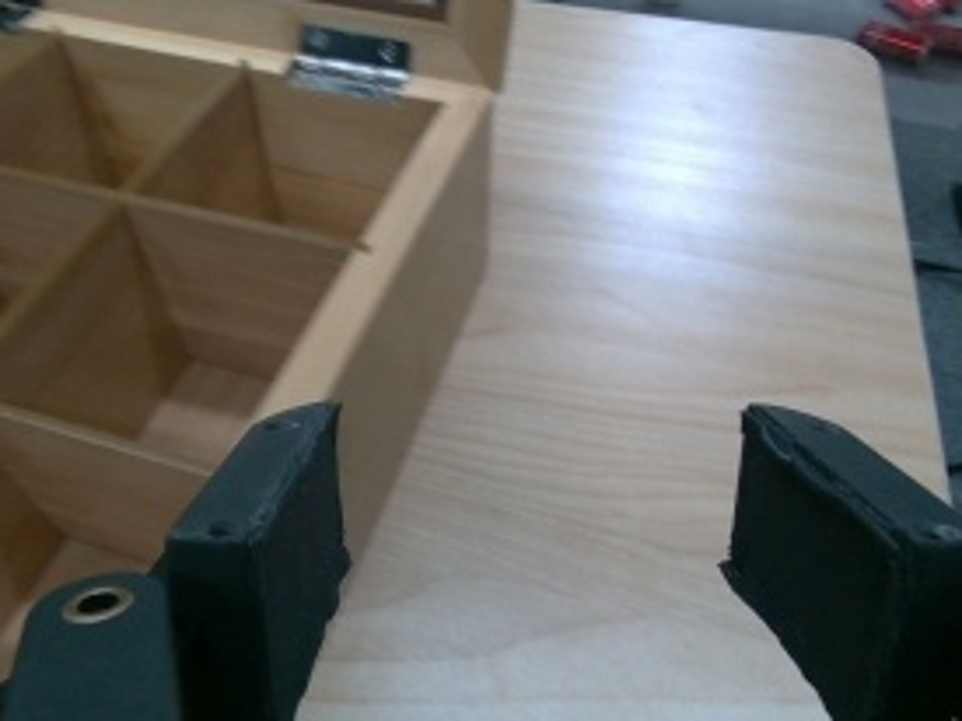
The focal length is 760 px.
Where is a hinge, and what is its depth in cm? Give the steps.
Location: (351, 64)
Edges: (298, 55), (408, 74)
Size in pixels = √((408 − 298)² + (74 − 55)²) = 112 px
True size ≈ 3.7 cm
Depth = focal length × true size / size in pixels = 760 × 3.7 / 112 = 25.1 cm
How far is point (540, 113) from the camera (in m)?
0.36
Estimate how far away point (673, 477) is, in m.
0.24
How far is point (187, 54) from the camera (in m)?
0.24
